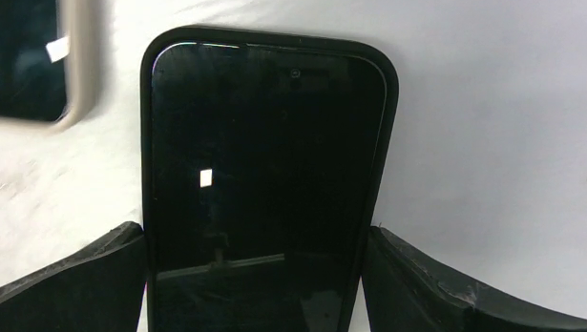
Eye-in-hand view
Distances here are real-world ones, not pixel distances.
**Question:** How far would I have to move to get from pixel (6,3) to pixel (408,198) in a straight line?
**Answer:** 14.1 centimetres

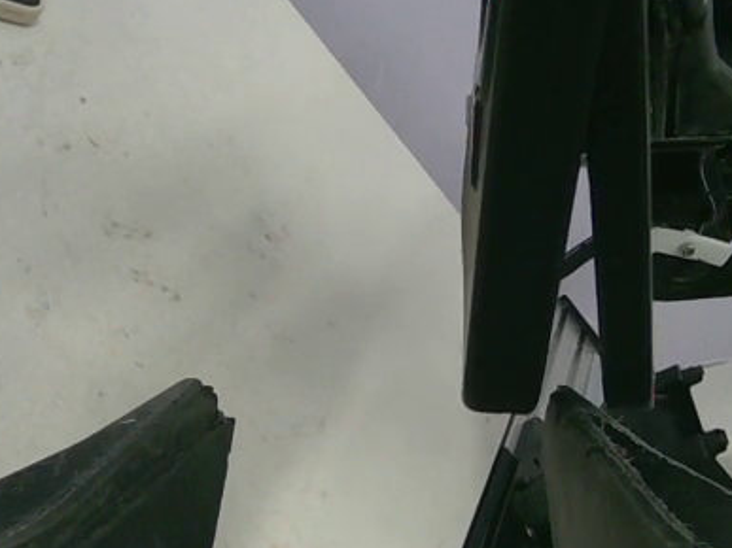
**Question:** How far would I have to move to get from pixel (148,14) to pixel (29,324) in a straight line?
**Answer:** 27.6 centimetres

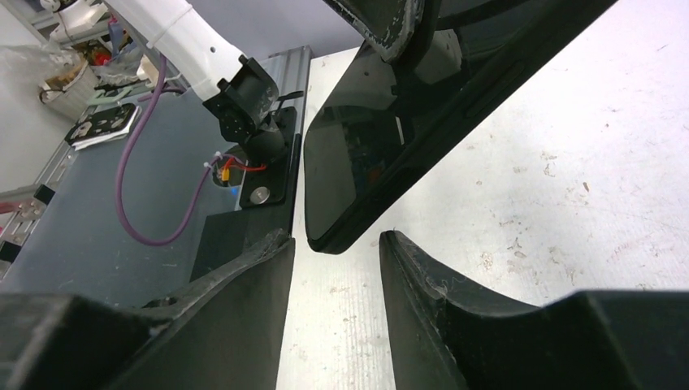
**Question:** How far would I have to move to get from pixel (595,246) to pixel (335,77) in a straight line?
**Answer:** 47.3 centimetres

